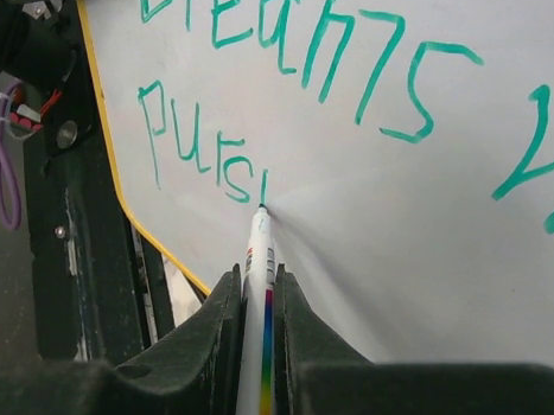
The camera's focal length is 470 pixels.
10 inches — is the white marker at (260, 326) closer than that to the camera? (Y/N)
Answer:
Y
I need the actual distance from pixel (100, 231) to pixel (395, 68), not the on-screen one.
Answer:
14.2 inches
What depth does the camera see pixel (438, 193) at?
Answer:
5.4 inches
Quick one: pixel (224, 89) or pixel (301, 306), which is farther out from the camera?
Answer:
Pixel (224, 89)
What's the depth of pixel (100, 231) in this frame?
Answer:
16.8 inches
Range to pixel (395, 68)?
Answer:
5.1 inches
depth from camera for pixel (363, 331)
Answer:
7.5 inches
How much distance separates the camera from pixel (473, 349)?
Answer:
6.0 inches
